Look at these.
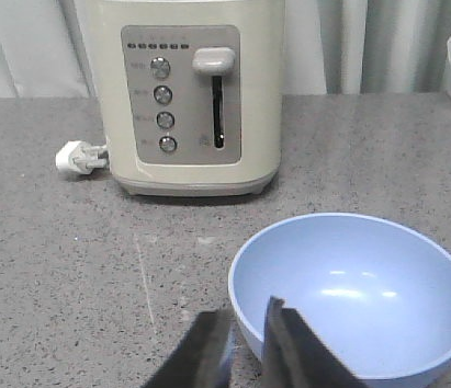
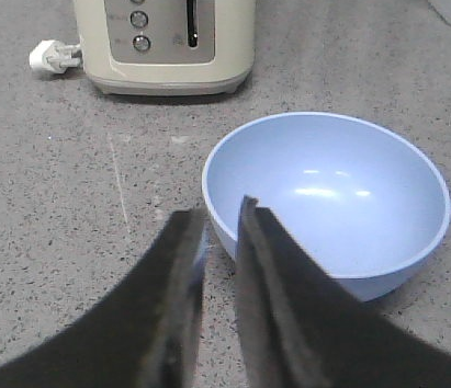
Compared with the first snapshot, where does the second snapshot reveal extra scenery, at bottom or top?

bottom

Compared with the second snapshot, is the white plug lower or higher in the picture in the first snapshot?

lower

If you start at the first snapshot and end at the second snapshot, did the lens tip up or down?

down

